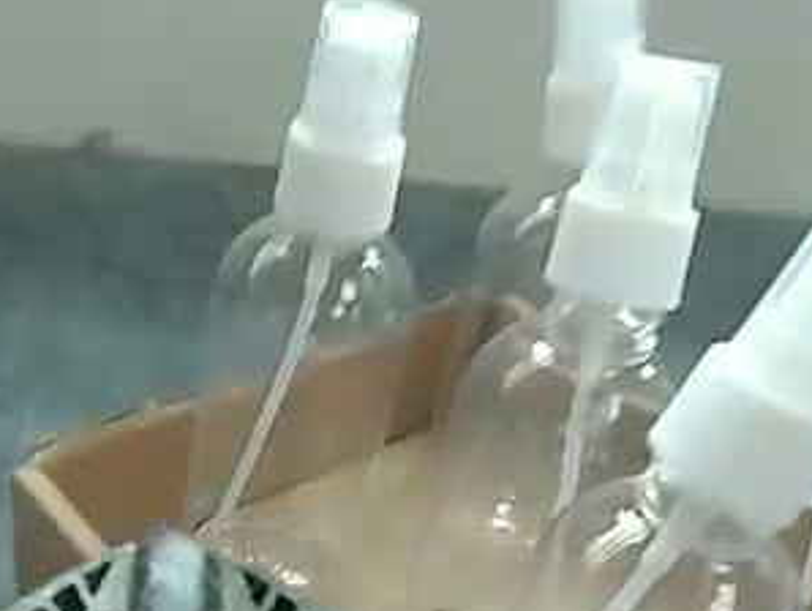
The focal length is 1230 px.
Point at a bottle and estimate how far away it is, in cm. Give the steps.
Location: (314, 315)
Opposite edges: (223, 263), (418, 312)
Apparent size = sqrt((418 - 223)**2 + (312 - 263)**2) = 201 px
Actual size ~ 4.0 cm
Distance from the camera = focal length * actual size / apparent size = 1230 * 4.0 / 201 = 24.5 cm
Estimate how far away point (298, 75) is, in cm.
45.3
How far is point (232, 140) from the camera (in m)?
0.468
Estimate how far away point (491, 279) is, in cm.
27.9
